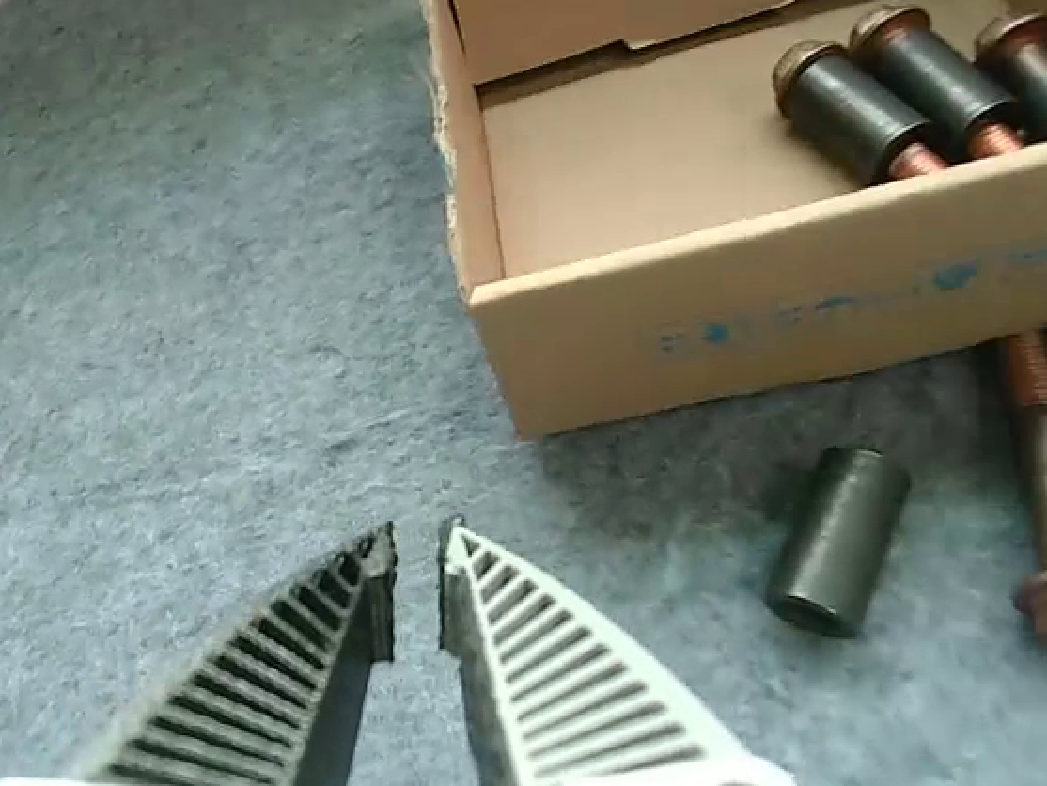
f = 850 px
the loose sleeve @ (839, 538) camera distance (cm) = 16
the box @ (728, 324) distance to camera (cm) = 17
